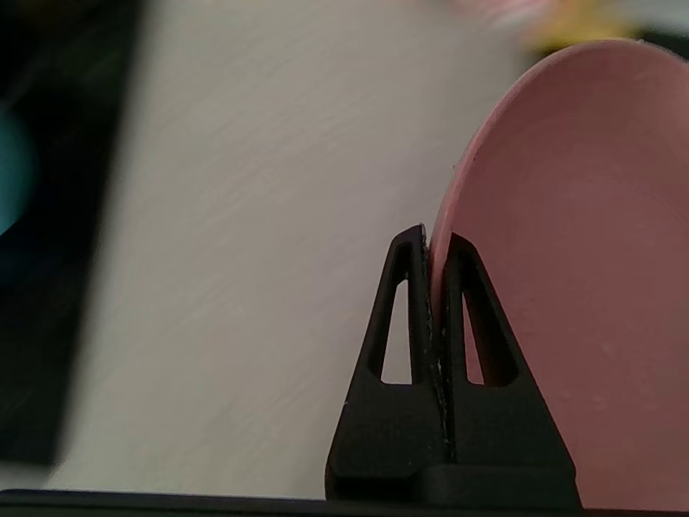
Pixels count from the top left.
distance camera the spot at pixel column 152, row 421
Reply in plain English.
Around 307 mm.

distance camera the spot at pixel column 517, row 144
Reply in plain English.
Around 161 mm.

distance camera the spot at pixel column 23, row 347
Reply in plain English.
Around 310 mm.

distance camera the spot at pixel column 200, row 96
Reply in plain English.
Around 332 mm.

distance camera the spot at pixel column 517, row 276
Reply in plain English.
Around 163 mm.

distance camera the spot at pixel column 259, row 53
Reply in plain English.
Around 339 mm.

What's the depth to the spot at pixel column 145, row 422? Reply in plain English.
About 307 mm from the camera.

